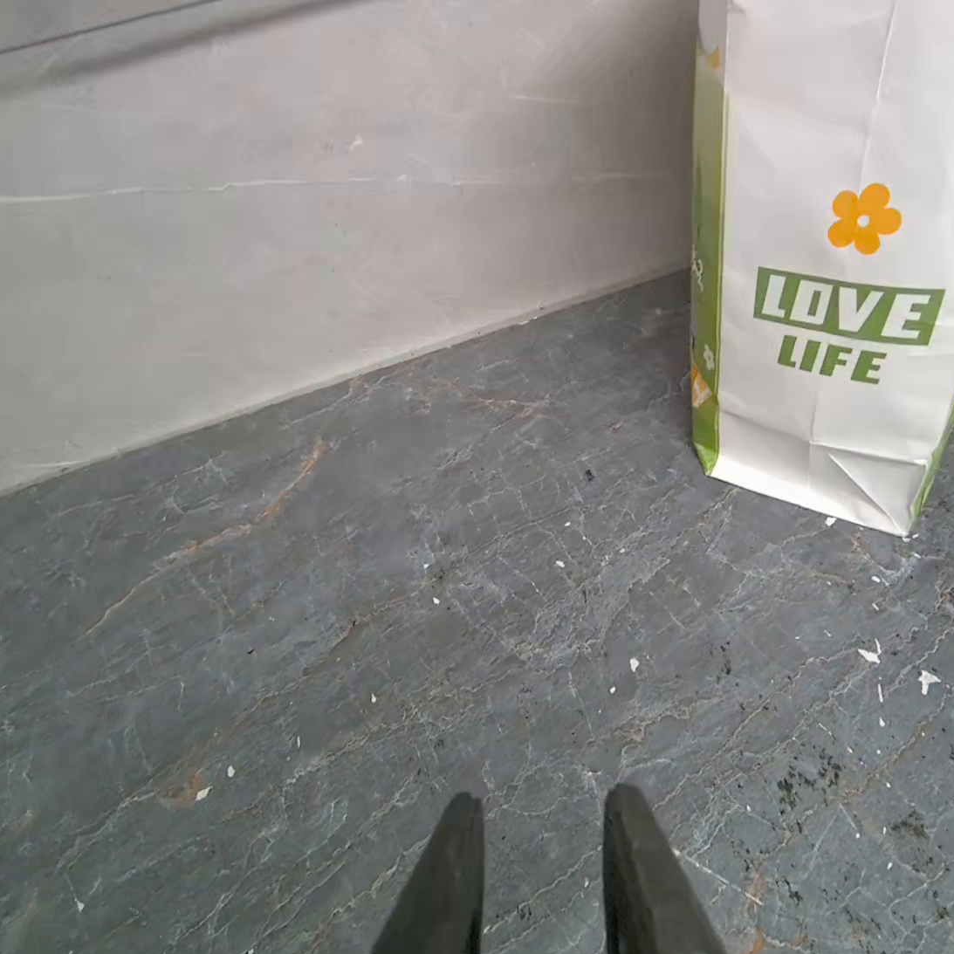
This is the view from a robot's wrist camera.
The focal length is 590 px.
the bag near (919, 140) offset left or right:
13 cm to the right
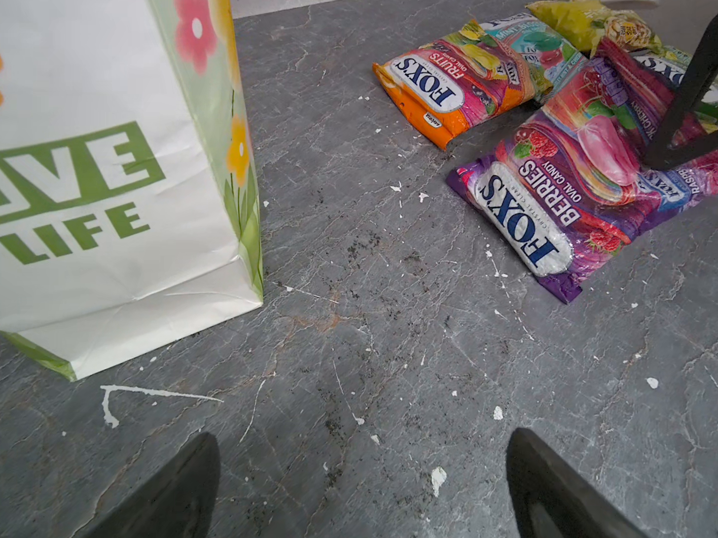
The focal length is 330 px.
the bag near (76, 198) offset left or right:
10 cm to the left
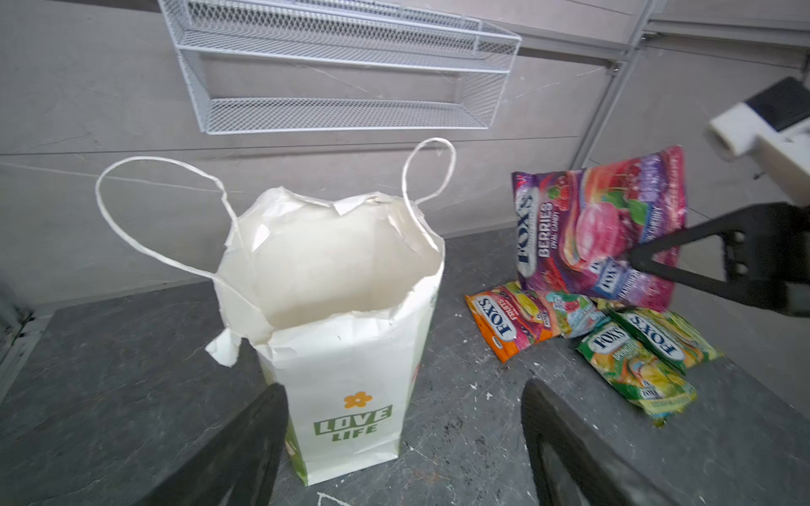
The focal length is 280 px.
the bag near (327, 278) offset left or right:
11 cm to the left
